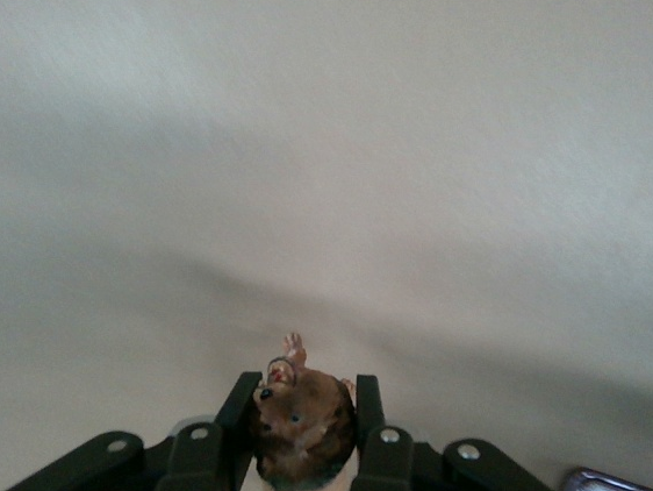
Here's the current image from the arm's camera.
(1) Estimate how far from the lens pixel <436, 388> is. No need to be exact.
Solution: Approximately 10in.
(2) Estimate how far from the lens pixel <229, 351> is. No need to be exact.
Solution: Its depth is about 10in.
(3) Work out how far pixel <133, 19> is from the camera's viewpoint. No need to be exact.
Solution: Around 9in.
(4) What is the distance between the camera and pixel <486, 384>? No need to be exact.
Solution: That's 10in.
